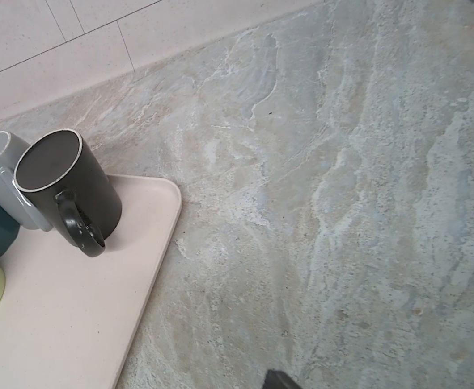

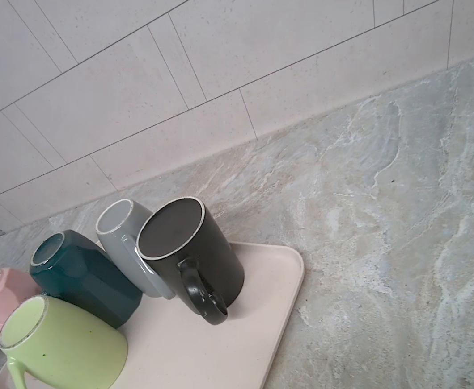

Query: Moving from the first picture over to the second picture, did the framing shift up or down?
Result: Up
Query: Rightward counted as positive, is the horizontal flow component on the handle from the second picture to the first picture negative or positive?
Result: Negative
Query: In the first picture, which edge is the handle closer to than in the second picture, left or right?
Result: Left
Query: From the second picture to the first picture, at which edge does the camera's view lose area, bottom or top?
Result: Top
